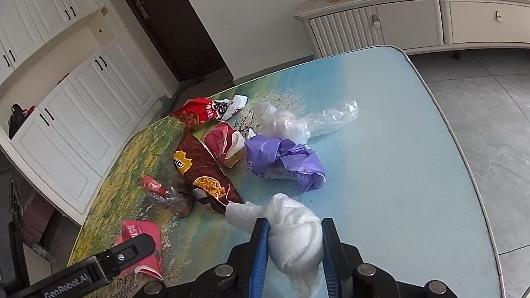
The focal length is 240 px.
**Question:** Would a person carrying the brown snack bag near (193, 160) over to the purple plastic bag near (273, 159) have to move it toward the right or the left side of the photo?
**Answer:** Right.

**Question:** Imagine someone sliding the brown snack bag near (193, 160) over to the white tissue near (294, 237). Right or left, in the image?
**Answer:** Right.

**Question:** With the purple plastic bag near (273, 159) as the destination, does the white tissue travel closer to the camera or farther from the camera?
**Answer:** Farther.

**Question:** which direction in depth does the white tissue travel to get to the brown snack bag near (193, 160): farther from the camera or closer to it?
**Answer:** Farther.

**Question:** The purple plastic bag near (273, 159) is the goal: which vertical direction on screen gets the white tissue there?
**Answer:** Up.

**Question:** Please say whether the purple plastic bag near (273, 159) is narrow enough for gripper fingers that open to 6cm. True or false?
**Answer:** True.

